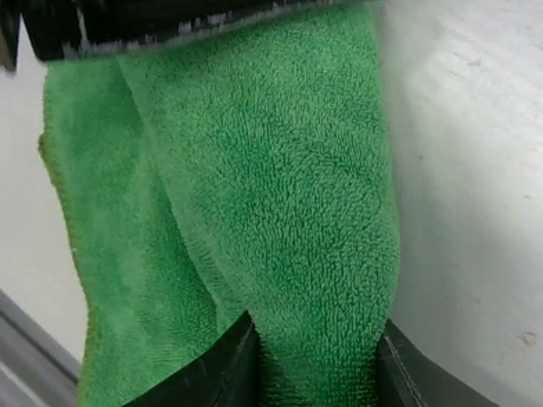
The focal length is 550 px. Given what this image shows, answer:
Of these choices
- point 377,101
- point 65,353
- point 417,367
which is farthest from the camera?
point 65,353

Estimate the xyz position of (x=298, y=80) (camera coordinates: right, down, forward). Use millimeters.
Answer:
(7, -30, 139)

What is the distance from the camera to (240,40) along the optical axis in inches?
5.61

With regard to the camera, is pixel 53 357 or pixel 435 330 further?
pixel 53 357

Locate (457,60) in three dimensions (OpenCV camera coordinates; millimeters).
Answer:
(55, -42, 161)

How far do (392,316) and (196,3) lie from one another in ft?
0.345

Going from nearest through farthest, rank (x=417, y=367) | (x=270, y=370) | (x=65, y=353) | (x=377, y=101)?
(x=417, y=367) < (x=270, y=370) < (x=377, y=101) < (x=65, y=353)

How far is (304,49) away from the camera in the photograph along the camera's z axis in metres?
0.142

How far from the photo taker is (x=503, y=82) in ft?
0.509

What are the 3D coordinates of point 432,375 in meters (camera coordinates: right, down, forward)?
(0.029, 0.031, 0.092)

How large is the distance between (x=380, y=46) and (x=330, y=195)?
67 millimetres

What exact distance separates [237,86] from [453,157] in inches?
2.67

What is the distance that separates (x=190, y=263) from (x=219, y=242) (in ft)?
0.133

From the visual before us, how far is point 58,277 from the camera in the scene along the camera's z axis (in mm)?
233

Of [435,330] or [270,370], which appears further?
[435,330]

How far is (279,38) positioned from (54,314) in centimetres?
15.8

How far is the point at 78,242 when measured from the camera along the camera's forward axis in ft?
0.661

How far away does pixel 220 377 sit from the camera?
0.095 metres

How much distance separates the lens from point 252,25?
14.3 centimetres

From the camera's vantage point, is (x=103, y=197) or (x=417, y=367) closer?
(x=417, y=367)

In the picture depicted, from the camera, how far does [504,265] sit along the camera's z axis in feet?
0.503

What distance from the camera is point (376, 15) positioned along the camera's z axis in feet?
0.567

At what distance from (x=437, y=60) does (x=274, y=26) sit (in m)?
0.053
